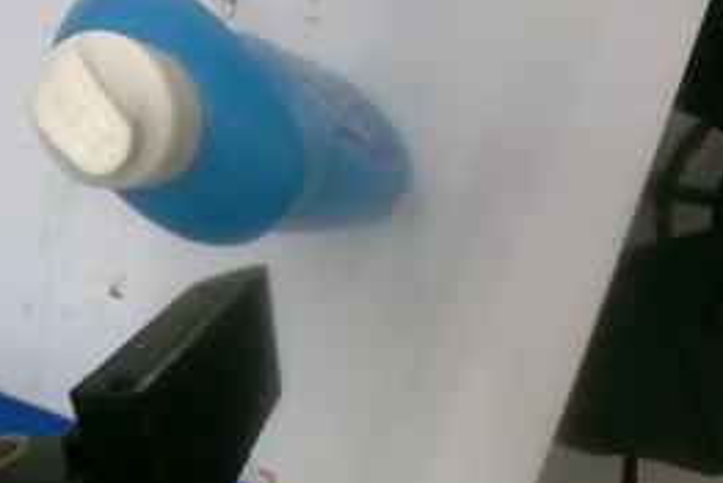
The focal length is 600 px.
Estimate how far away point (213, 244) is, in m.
0.159
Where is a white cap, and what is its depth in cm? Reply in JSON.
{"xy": [117, 109], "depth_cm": 11.6}
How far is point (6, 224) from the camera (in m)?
0.336
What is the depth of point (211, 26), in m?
0.147
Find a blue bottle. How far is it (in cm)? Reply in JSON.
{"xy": [189, 120], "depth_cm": 12.9}
